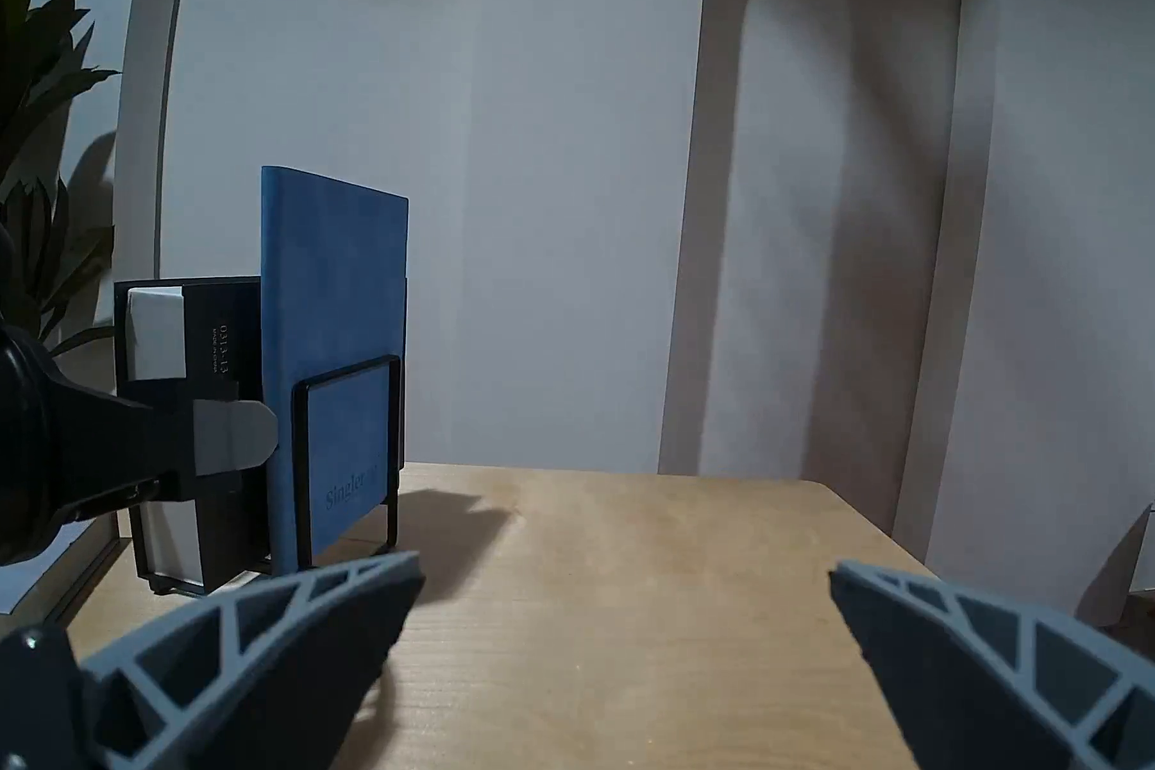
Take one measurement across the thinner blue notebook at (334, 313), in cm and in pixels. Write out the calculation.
True size ≈ 20.8 cm
Edges: (334, 179), (334, 540)
Apparent size = 540 − 179 = 361 px
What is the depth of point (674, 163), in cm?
139.8
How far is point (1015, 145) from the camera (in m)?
1.500
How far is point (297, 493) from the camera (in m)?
0.315
